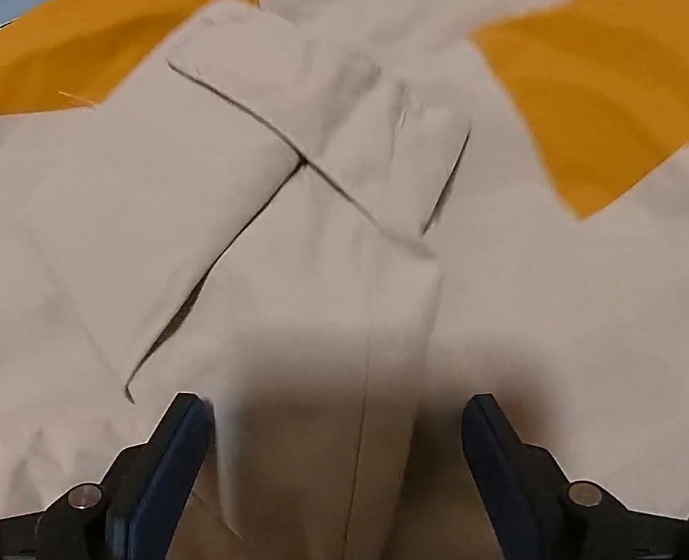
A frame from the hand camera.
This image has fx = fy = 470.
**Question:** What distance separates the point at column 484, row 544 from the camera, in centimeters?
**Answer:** 10.8 centimeters or so.

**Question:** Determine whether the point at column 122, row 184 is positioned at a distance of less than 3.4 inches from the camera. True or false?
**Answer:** false

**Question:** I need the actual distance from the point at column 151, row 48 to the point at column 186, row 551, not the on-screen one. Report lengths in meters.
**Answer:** roughly 0.196 meters

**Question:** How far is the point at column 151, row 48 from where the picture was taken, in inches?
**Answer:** 7.0 inches or so.

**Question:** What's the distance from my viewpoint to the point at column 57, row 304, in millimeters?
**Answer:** The depth is 148 millimeters.

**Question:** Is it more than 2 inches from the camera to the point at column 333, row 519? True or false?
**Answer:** true

